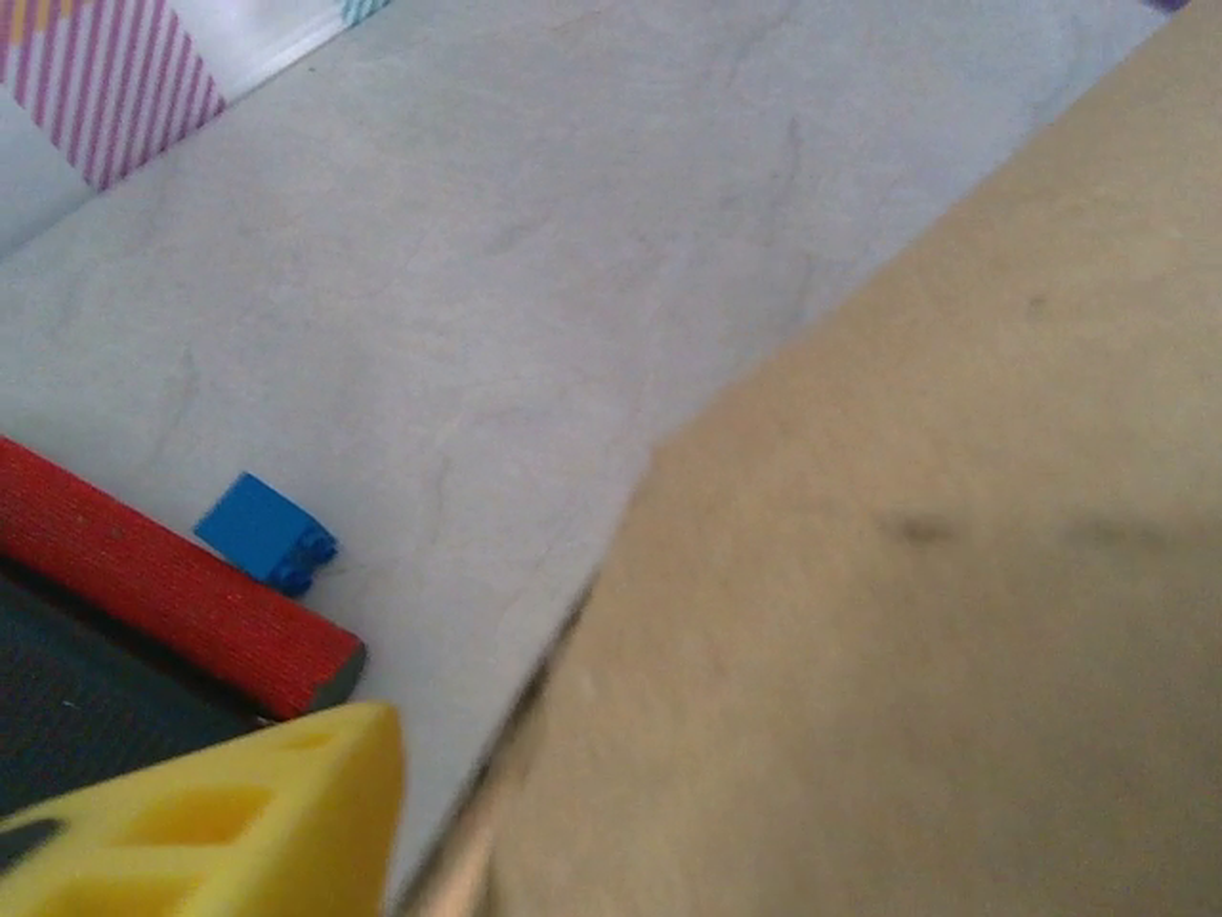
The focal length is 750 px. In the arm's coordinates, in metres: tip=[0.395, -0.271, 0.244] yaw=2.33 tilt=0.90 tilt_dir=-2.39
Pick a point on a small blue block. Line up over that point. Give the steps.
Small blue block: at (256, 526)
Where the gripper would land: (596, 797)
Gap right in the image ~ -0.135 m
Gap up in the image ~ 0.098 m
Image right, in the arm's axes = (cos(yaw), sin(yaw)) = (cos(2.33), sin(2.33)) = (-0.688, 0.725)
Image up, in the arm's axes = (-sin(yaw), cos(yaw)) = (-0.725, -0.688)
Move = gap right * image right + gap up * image up = -0.135 * (-0.688, 0.725) + 0.098 * (-0.725, -0.688) = (0.022, -0.165) m
New position = tip + move = (0.395, -0.271) + (0.022, -0.165) = (0.417, -0.436) m
Distance to move = sqrt(0.022**2 + (-0.165)**2) = 0.166 m
Lined up before moving (within 0.02 m)? 0.166 >= 0.02, so no
